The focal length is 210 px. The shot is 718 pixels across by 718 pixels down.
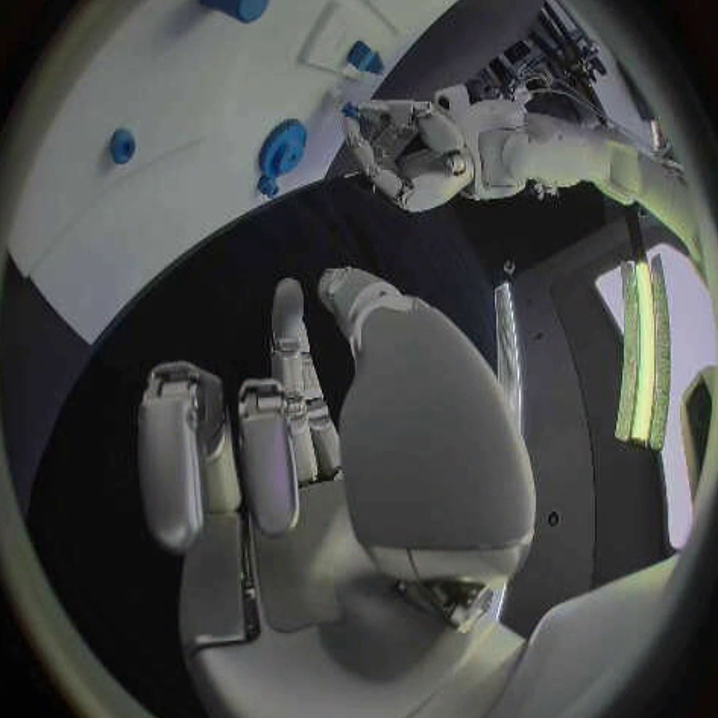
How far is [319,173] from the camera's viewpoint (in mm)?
304

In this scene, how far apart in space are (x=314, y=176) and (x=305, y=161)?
0.219 feet

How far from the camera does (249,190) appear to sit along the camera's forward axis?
188mm

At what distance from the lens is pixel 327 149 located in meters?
0.253

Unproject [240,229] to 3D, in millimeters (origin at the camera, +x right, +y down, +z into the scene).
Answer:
(-152, -133, 218)

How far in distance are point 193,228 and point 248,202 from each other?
7.7 cm

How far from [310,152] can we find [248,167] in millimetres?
113

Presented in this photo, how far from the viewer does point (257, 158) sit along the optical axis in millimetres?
158

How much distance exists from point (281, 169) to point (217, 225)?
0.089 metres

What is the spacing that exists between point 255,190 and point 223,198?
49 mm

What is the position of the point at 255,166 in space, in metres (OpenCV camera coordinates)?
(-0.109, -0.165, 0.165)

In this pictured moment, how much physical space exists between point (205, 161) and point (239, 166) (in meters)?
0.045

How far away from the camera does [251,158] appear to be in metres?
0.150

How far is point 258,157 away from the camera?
158 millimetres

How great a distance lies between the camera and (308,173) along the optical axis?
0.275 metres

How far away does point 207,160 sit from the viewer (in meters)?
0.107

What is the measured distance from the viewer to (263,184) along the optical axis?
0.190 meters

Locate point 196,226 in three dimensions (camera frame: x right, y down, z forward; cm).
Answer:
(-16.5, -10.9, 15.3)
